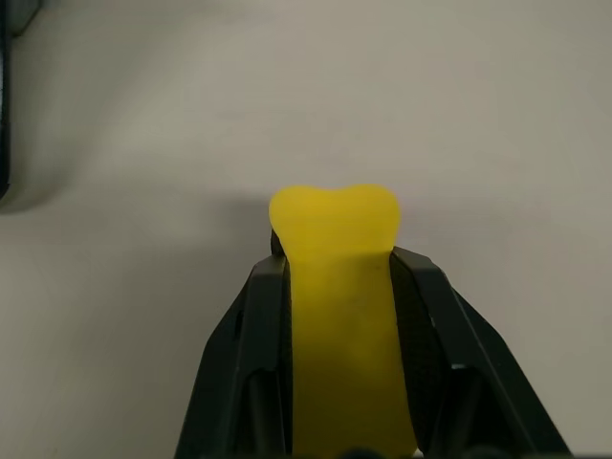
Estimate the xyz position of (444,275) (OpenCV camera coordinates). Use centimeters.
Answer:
(2.9, 1.0, 7.7)

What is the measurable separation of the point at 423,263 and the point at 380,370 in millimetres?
25

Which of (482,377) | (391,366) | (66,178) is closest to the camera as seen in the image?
(482,377)

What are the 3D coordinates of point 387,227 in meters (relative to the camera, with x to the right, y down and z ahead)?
(0.023, -0.001, 0.099)

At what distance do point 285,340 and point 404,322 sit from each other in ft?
0.09

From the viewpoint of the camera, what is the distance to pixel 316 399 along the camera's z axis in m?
0.08

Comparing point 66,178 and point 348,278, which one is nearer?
point 348,278

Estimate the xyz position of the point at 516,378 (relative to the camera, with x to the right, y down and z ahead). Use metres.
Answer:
(0.035, 0.024, 0.061)

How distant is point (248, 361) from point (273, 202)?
1.96 inches

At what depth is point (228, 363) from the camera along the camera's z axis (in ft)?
0.20

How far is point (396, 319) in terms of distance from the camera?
0.09 metres

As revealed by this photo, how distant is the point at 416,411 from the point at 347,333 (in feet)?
0.07

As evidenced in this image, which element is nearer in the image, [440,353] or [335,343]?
[440,353]

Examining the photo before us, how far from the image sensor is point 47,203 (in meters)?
0.14

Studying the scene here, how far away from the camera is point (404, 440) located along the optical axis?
75mm

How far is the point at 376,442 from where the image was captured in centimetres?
7.5

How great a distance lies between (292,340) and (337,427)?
0.02m

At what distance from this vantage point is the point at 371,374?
81mm

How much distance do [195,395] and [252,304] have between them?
0.02 meters

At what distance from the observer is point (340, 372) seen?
0.08m

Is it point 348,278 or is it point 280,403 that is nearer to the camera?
point 280,403

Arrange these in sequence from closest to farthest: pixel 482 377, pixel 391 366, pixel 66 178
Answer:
pixel 482 377
pixel 391 366
pixel 66 178

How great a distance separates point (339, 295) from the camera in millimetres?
90
